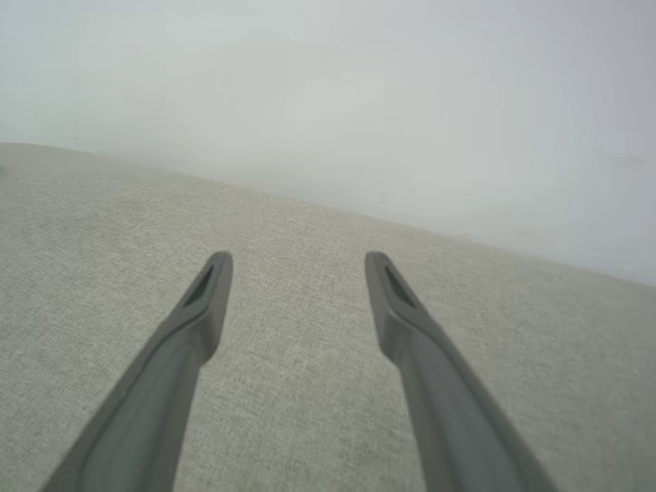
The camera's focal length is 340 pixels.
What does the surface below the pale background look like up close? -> It has a fine, speckled, fabric-like texture in greyish beige.
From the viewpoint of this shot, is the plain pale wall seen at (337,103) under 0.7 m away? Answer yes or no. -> yes
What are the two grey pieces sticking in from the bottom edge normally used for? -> They look like gripper fingers, which are used for grasping and holding objects.
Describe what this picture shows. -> Two grey gripper fingers reach out over a plain greyish-beige textured surface, with a pale wall behind it.
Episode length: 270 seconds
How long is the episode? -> 270 seconds
